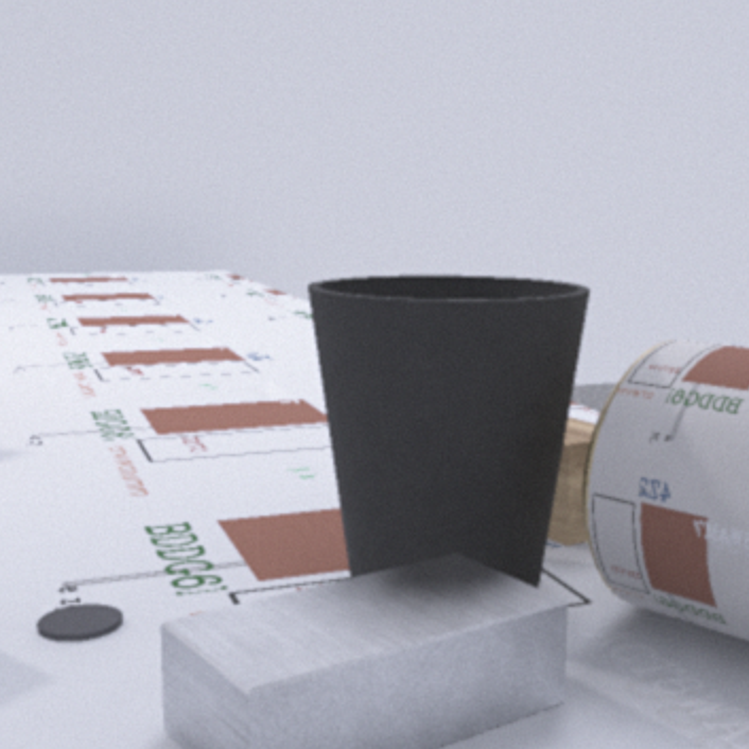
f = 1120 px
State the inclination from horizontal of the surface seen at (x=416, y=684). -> ~90°
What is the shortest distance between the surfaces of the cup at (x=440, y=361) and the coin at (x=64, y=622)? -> ~6.3 cm
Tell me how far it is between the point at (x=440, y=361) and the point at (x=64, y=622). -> ~11.8 cm
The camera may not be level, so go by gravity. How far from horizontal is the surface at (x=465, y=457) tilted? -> ~82°
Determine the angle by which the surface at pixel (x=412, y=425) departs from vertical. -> ~8°
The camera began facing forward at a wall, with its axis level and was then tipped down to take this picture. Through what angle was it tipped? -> ~10°
